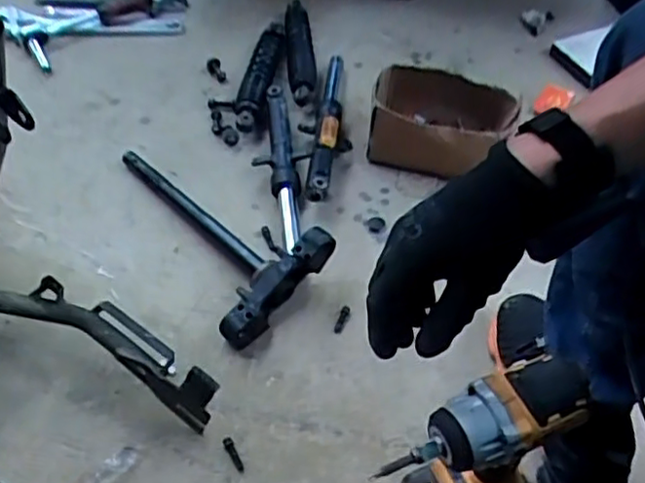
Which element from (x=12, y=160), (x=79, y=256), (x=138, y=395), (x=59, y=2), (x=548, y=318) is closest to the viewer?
(x=548, y=318)

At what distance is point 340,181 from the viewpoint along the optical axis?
102.1 cm

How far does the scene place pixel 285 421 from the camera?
77.1cm

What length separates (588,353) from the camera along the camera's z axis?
2.075 feet

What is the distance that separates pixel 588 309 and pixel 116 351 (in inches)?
19.71

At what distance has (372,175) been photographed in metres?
1.049

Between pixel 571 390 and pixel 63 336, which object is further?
pixel 63 336

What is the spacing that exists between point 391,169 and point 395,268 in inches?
23.60

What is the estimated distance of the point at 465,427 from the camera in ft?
1.641

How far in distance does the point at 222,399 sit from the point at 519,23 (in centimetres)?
97.3

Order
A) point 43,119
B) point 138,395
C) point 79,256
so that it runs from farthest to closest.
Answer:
point 43,119, point 79,256, point 138,395

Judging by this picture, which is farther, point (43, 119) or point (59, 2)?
point (59, 2)

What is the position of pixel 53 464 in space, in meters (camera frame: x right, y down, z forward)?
(-0.293, 0.242, 0.732)

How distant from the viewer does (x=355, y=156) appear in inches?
42.57

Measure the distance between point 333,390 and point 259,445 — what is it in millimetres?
108

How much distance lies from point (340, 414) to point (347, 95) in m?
0.602

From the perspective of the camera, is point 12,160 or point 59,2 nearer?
point 12,160

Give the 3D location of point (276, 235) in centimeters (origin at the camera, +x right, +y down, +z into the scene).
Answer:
(-6.7, -0.9, 97.2)

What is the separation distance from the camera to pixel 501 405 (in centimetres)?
49.8

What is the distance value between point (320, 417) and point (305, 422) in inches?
0.70

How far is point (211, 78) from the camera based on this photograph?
1252 mm

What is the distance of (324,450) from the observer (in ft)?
2.468

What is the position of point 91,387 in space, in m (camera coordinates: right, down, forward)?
(-0.277, 0.174, 0.804)
